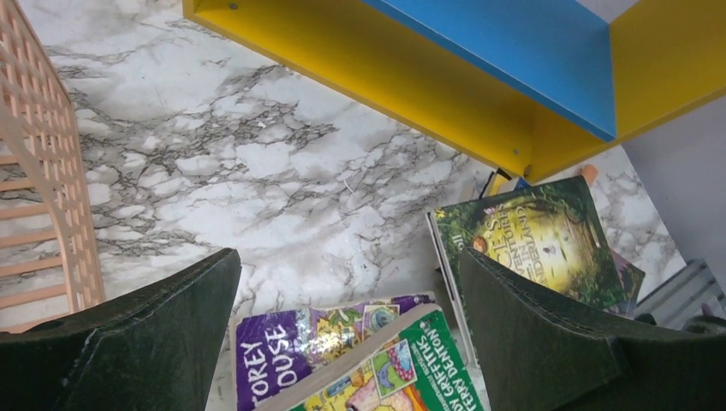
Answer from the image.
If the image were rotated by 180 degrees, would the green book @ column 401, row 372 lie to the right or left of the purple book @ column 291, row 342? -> left
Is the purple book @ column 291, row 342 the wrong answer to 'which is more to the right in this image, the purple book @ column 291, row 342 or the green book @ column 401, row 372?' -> yes
